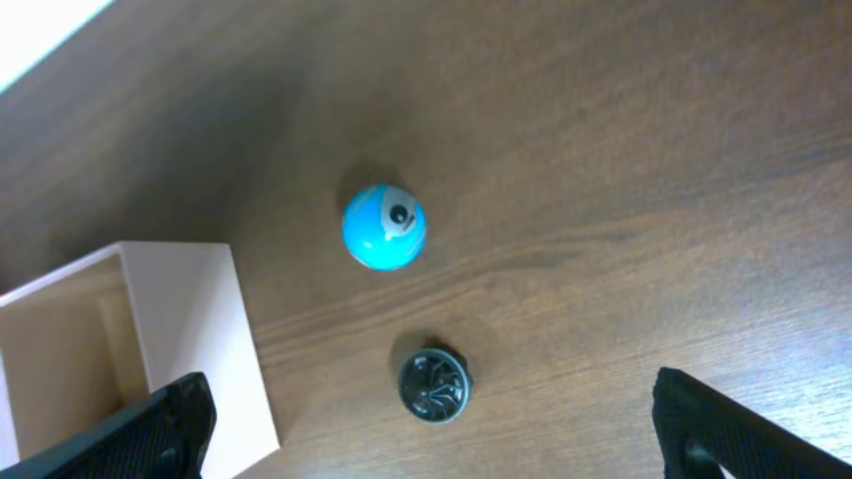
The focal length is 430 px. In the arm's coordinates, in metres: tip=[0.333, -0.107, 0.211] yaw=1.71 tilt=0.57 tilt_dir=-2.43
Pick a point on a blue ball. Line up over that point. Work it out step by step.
Blue ball: pixel (382, 228)
Going straight down, the gripper lands at: (527, 301)
Error right in the picture ≈ -0.087 m
Error up in the picture ≈ 0.050 m
Picture right, in the arm's axes = (cos(yaw), sin(yaw)) = (cos(1.71), sin(1.71)) = (-0.139, 0.990)
Picture up, in the arm's axes = (-sin(yaw), cos(yaw)) = (-0.990, -0.139)
Move = error right × picture right + error up × picture up = -0.087 × (-0.139, 0.990) + 0.050 × (-0.990, -0.139) = (-0.037, -0.093) m
Goal = tip + move = (0.333, -0.107) + (-0.037, -0.093) = (0.296, -0.200) m
Length of the move = √((-0.037)² + (-0.093)²) = 0.100 m
Lined up to begin with (within 0.02 m)? 0.100 ≥ 0.02, so no
